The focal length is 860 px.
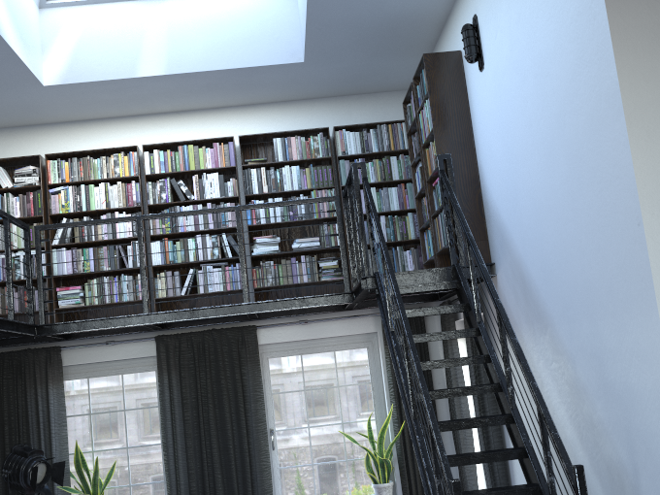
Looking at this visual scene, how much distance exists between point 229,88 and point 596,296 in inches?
180

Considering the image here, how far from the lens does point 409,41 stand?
7.18m

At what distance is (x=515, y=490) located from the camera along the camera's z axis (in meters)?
4.52

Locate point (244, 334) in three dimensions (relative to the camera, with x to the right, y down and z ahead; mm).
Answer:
(-794, 801, 7951)

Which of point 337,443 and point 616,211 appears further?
point 337,443

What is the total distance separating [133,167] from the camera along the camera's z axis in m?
7.96

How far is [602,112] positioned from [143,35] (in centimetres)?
461

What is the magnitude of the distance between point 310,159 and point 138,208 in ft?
5.45

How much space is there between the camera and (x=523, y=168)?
5204 millimetres

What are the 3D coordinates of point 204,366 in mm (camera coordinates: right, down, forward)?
(-1155, 1091, 7904)

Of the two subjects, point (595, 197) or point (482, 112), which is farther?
point (482, 112)

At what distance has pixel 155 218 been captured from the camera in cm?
725

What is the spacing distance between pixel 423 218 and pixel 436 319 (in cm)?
119

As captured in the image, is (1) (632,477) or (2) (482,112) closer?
(1) (632,477)

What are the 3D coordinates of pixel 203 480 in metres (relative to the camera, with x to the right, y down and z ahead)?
(-1.14, 2.09, 7.74)

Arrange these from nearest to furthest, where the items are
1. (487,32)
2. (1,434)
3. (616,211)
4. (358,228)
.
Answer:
(616,211), (487,32), (358,228), (1,434)

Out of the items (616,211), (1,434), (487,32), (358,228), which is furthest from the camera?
(1,434)

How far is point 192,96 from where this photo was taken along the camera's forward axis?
794cm

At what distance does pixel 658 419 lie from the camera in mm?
3679

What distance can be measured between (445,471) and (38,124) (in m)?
5.82

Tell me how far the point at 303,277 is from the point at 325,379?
41.1 inches

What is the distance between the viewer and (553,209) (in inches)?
186

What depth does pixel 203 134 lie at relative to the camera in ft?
27.3
